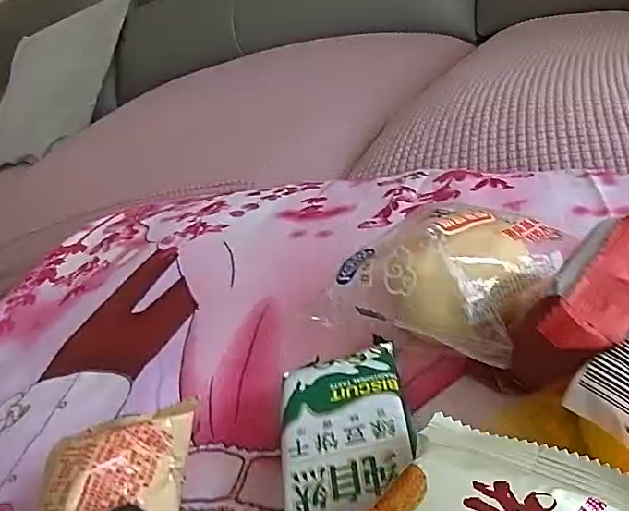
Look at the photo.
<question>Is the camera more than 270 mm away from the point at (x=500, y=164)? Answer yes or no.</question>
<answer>Yes.</answer>
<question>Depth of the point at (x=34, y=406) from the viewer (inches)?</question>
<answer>Roughly 10.2 in from the viewpoint.</answer>
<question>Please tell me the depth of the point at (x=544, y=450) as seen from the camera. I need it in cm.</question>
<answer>It's about 11.9 cm away.</answer>
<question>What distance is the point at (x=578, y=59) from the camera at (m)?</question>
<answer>Looks like 0.471 m.</answer>
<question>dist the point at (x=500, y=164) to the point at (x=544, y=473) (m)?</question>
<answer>roughly 0.279 m</answer>
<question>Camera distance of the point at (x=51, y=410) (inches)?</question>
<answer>Estimated at 9.9 in.</answer>
